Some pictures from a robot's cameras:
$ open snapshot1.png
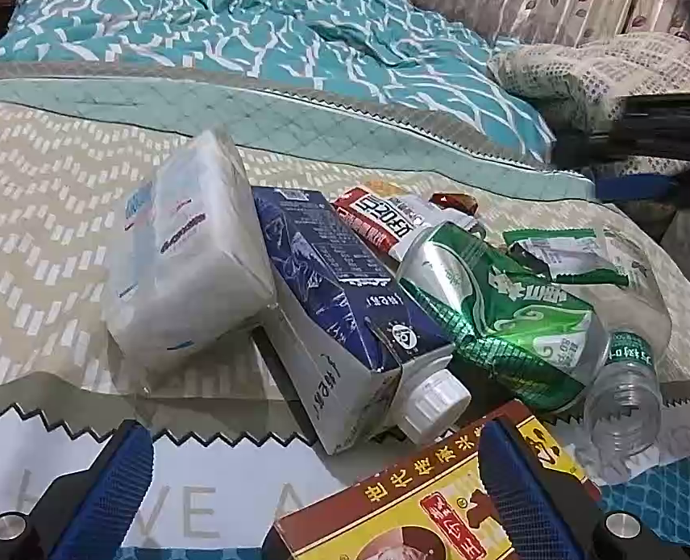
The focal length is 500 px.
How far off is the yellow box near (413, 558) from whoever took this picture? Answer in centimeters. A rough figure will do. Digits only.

13

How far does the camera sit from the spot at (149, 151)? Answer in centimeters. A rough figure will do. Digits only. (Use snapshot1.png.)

35

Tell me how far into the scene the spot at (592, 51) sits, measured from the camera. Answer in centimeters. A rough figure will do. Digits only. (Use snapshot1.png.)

83

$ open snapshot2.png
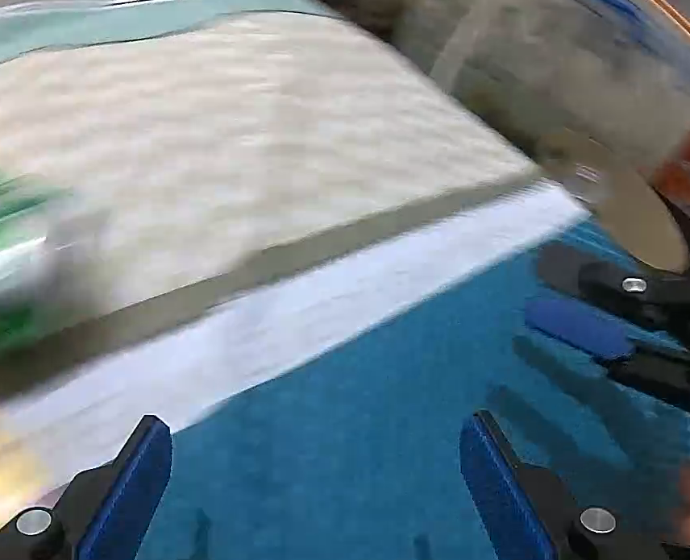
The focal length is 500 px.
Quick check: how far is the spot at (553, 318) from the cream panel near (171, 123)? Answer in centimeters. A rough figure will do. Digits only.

25

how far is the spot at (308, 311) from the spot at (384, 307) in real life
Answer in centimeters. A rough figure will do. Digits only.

4

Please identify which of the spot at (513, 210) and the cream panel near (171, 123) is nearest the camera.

cream panel near (171, 123)

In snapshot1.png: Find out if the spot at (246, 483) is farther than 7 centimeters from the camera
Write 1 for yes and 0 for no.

1

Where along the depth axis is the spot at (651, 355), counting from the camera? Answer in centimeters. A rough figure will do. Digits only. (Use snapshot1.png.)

23

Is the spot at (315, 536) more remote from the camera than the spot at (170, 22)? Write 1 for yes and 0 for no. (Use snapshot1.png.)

0

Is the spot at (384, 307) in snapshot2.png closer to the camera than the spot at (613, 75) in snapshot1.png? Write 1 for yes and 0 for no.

1

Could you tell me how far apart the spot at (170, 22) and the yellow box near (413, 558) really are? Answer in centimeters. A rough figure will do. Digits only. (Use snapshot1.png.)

94

